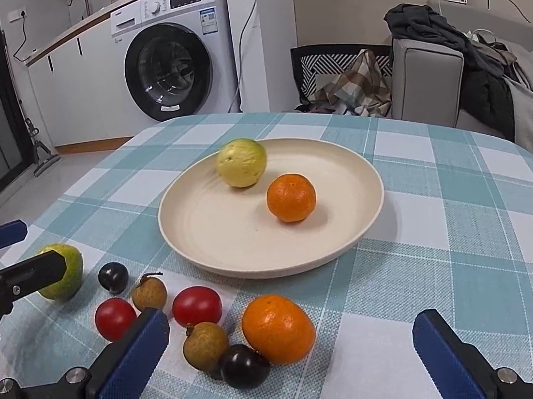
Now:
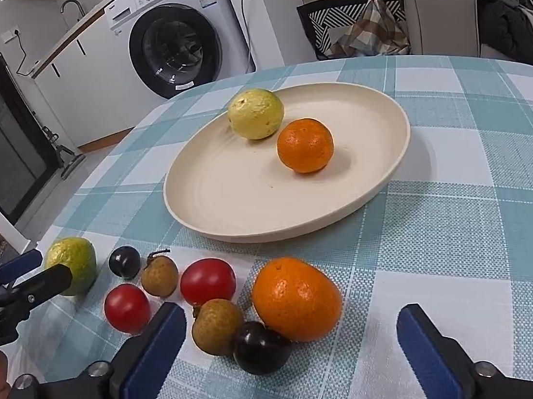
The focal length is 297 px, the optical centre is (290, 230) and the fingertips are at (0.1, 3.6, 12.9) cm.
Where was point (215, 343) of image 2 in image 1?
[205, 360]
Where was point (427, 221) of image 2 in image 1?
[389, 276]
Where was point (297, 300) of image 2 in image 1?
[283, 330]
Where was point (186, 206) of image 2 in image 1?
[177, 235]
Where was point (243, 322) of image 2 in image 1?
[230, 344]
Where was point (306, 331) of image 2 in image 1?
[286, 356]
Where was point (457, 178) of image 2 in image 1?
[418, 240]
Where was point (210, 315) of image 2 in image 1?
[203, 335]
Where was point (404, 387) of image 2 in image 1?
out of view
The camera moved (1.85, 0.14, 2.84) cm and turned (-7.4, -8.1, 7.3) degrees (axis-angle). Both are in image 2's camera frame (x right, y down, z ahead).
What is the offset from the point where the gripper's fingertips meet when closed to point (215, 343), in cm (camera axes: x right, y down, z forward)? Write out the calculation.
In image 1: (205, 360)
Lens distortion: significant, but it mostly cancels in the depth
Corrected for the turn = (205, 360) rotated by (7.4, 8.1, -7.3) degrees = (265, 320)
Shift in x = 265 − 215 = 50 px
Pixels from centre = 265 − 290 = -25 px
Depth = (focal length × move right − pixels from centre × move ahead) ÷ shift = (297 × 1.85 − (-25) × 2.84) ÷ 50 = (549.45 − (-71)) ÷ 50 = 620.45 ÷ 50 = 12.4 cm
Right of the camera ≈ -3.4 cm
Down from the camera ≈ 5.1 cm
From the fingertips = (right, down, depth) − fingertips = (-3.4, 5.1, 12.4) − (0.1, 3.6, 12.9) = (-3.5, 1.5, -0.5) cm
Between the fingers? maybe
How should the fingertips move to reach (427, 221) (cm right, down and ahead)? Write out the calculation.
In image 1: (389, 276)
Lens distortion: too large to triangulate
Depth ≈ 16.3 cm
Right of the camera ≈ 8.1 cm
Down from the camera ≈ -0.5 cm
From the fingertips = (right, down, depth) − fingertips = (8.1, -0.5, 16.3) − (0.1, 3.6, 12.9) = (8.0, -4.1, 3.4) cm
Between the fingers? no
